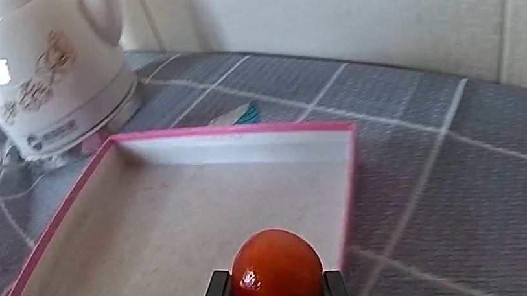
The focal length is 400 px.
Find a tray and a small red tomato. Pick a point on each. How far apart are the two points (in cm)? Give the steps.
Tray: pixel (163, 208), depth ≈ 26.5 cm
Small red tomato: pixel (278, 274), depth ≈ 10.6 cm
Gap across the image ≈ 7.8 cm
Depth gap = 26.5 - 10.6 = 15.9 cm
Total distance = √(gap across the image² + depth gap²) = √(7.8² + 15.9²) = 17.7 cm
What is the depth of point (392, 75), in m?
0.312
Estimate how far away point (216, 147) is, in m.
0.273
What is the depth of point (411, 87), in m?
0.295
